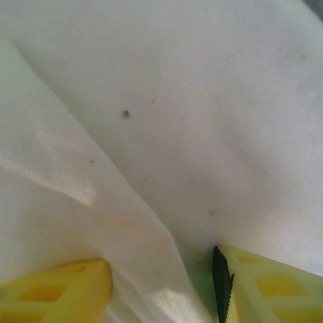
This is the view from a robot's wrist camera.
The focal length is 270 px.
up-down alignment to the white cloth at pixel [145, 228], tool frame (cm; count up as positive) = +1.7
